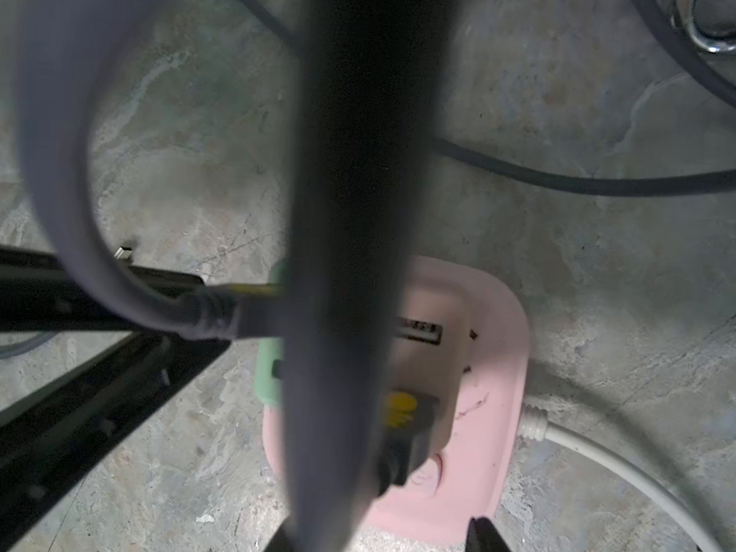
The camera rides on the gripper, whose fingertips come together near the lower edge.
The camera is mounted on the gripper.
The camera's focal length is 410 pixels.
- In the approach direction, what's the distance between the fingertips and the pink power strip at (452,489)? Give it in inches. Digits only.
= 1.7
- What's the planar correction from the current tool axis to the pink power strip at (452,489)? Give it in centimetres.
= right by 2.6, down by 3.4
